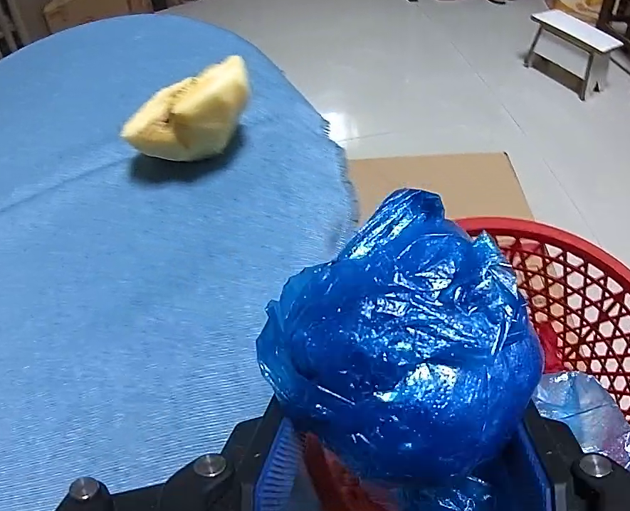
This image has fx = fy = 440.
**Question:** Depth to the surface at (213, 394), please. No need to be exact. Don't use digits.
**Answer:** seventeen centimetres

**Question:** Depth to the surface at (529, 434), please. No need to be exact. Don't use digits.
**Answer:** eight centimetres

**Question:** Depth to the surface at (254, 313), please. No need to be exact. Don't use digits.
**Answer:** twenty centimetres

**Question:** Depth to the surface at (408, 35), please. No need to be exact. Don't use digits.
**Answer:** one hundred fifty-eight centimetres

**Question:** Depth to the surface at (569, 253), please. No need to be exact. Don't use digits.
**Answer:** twenty-six centimetres

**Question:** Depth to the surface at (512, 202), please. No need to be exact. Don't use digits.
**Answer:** forty-four centimetres

